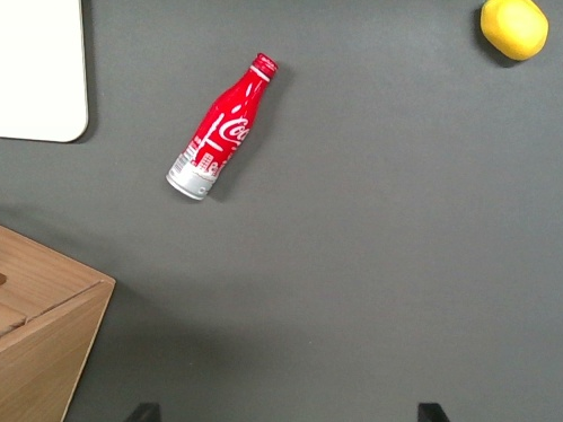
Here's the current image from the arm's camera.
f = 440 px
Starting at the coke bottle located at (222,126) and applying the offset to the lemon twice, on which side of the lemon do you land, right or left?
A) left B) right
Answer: B
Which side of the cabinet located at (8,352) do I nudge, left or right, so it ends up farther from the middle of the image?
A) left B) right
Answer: B
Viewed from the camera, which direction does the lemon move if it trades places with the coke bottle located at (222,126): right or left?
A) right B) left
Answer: B
